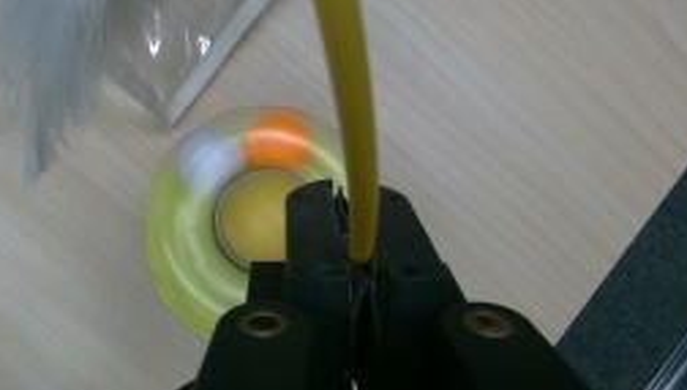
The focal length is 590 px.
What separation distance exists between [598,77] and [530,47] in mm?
47

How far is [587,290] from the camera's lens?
0.362 m

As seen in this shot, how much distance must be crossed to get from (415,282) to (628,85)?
340 mm

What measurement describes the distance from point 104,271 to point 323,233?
239 millimetres

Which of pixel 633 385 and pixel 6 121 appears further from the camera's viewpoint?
pixel 633 385

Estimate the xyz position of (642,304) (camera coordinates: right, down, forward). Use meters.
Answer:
(0.526, 0.193, 1.099)

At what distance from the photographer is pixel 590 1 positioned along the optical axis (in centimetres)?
36.4

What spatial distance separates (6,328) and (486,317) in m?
0.287

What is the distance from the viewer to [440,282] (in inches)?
3.15

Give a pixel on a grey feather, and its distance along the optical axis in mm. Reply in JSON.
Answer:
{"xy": [42, 42], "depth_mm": 291}

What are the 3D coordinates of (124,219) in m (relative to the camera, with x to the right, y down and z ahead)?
(-0.114, 0.013, 0.300)

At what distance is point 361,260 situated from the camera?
0.295 feet

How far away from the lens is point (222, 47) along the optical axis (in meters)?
0.307

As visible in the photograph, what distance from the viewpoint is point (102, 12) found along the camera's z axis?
0.297m

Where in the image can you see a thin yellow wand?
(333, 31)

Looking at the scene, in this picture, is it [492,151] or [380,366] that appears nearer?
[380,366]

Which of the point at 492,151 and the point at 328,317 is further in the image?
the point at 492,151

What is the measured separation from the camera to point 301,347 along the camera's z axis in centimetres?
6.8

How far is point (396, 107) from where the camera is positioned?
335 mm
